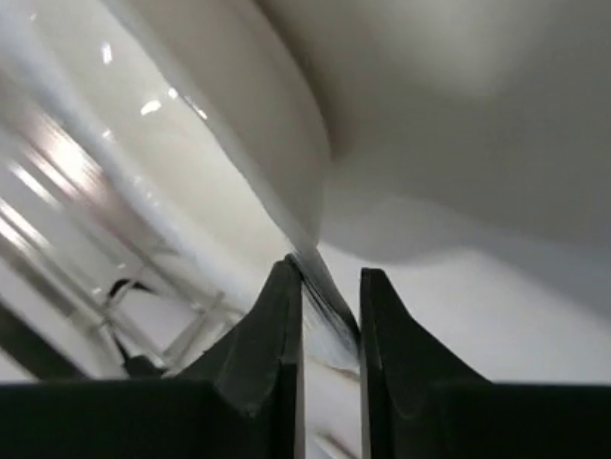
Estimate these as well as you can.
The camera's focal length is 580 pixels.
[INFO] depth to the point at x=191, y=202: 8in
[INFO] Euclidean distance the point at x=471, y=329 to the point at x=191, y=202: 4in
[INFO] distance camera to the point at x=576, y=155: 4in
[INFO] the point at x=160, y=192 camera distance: 8in
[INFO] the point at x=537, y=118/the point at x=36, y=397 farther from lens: The point at x=537, y=118
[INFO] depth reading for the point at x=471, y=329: 7in
